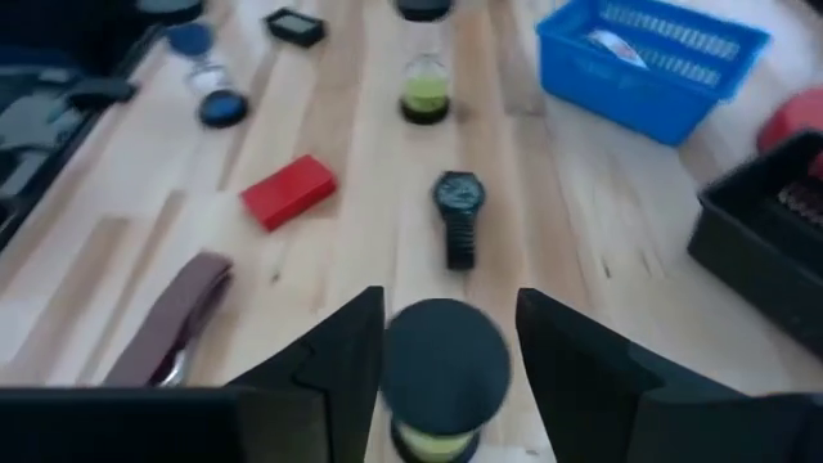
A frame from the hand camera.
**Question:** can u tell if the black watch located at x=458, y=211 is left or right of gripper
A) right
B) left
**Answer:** A)

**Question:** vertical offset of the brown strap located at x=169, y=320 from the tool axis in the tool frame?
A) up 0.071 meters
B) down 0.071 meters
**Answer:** B)

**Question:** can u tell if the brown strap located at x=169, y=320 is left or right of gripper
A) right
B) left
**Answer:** B)

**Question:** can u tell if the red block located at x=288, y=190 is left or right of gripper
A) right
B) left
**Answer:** B)

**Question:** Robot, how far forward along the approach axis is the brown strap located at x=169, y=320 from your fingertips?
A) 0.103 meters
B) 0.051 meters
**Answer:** A)

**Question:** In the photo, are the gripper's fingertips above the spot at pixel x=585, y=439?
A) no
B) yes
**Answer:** B)

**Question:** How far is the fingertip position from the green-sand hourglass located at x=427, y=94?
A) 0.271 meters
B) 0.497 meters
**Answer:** A)

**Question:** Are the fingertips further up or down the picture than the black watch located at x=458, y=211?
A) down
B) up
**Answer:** A)

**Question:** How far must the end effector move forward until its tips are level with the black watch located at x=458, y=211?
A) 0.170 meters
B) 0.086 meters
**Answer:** A)

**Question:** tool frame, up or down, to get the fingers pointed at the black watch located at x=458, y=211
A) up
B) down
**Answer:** B)

